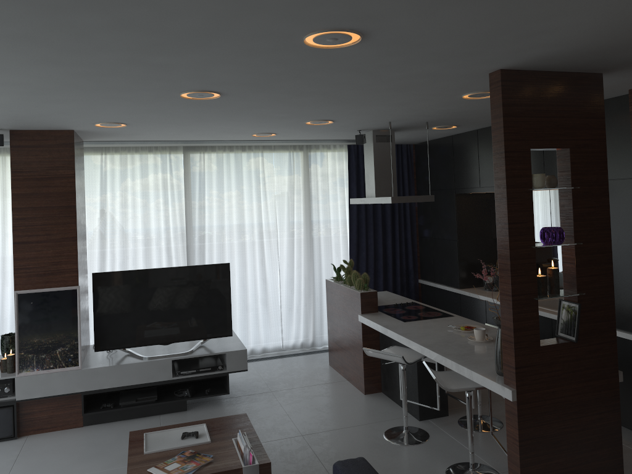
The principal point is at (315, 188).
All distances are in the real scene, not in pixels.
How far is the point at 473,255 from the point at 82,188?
14.2 feet

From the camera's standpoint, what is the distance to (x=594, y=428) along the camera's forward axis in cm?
318

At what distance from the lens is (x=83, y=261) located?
16.6ft

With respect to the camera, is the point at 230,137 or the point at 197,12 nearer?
the point at 197,12

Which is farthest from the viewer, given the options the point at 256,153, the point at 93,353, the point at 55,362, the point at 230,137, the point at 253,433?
the point at 256,153

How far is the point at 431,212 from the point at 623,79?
3.54 meters

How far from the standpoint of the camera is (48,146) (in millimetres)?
4656

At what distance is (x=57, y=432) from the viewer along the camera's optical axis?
4562 mm

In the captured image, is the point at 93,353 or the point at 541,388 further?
the point at 93,353

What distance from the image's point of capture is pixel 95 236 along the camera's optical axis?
20.2ft

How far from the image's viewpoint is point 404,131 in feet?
19.0

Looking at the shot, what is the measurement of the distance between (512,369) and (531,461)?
1.71 ft

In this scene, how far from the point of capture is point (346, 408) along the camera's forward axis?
484 centimetres

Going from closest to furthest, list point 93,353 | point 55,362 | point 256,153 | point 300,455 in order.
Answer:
point 300,455 < point 55,362 < point 93,353 < point 256,153

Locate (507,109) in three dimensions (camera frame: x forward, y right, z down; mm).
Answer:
(3069, 1079, -444)

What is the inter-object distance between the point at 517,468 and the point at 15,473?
3401mm

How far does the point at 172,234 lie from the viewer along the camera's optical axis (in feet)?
21.1

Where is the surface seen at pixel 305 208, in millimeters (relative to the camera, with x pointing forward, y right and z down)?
(6877, -128, 252)

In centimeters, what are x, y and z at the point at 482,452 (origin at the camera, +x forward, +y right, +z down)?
(392, 120, 189)

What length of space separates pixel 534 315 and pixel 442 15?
185 centimetres

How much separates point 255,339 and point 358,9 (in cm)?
532

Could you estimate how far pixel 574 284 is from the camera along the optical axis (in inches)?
126

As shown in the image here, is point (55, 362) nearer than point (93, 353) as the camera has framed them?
Yes
